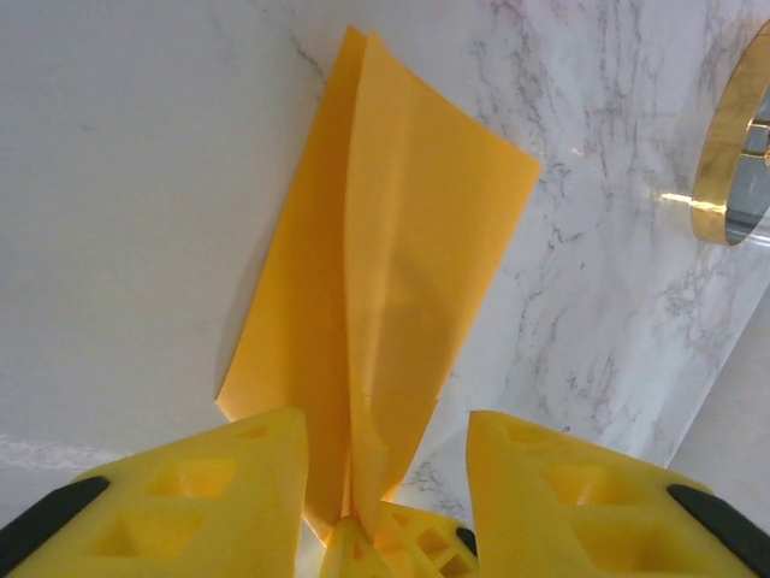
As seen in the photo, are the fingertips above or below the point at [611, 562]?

above

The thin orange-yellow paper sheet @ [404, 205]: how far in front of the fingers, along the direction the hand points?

about 2.9in

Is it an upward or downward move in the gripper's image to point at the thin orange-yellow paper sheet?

up

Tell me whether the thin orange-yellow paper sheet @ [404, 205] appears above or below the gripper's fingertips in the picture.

above

